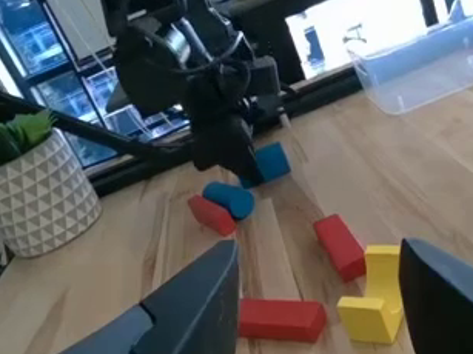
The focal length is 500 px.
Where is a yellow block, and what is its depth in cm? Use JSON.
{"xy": [372, 313], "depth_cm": 30.1}
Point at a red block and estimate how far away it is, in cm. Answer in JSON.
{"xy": [273, 319], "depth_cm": 34.7}
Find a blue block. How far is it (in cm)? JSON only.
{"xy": [270, 156], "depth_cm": 57.6}
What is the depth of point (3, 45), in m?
3.415
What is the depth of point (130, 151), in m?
0.755
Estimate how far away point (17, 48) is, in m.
3.419
